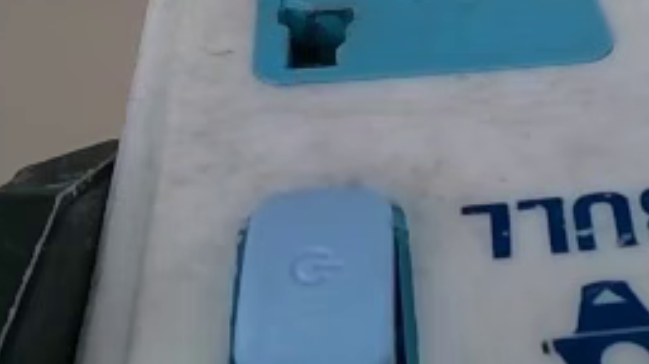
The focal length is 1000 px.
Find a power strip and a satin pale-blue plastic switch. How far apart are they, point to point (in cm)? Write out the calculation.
Power strip: pixel (473, 317), depth: about 6.8 cm
Satin pale-blue plastic switch: pixel (314, 312), depth: about 6.5 cm
Offset across the image: about 1.1 cm
Depth offset = 6.8 - 6.5 = 0.3 cm
Total distance = sqrt(offset across the image^2 + depth offset^2) = sqrt(1.1^2 + 0.3^2) = 1.1 cm
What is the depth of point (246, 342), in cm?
6.4
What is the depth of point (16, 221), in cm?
7.5
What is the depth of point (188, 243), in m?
0.074
